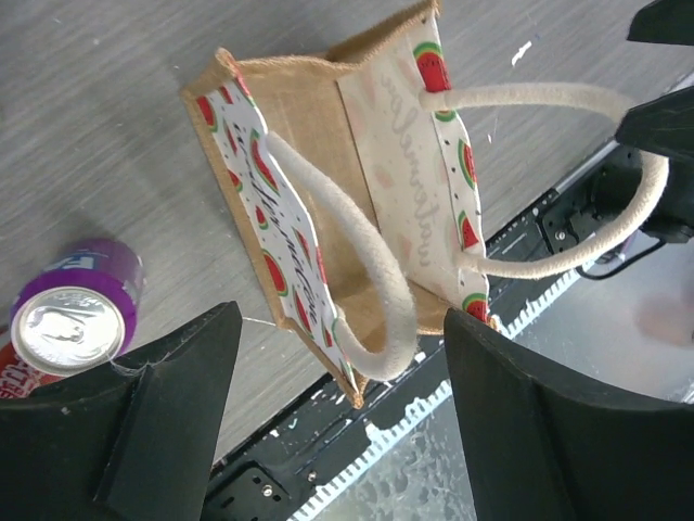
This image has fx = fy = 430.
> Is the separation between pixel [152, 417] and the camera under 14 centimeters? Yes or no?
yes
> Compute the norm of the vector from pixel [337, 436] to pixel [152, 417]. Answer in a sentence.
I get 41.5 centimeters.
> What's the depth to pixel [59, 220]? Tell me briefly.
Around 31.8 centimeters.
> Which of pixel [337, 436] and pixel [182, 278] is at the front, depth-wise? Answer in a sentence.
That's pixel [182, 278].
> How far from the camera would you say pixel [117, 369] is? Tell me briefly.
Close to 8.5 centimeters.
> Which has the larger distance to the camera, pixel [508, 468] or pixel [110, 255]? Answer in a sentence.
Pixel [110, 255] is the farther one.
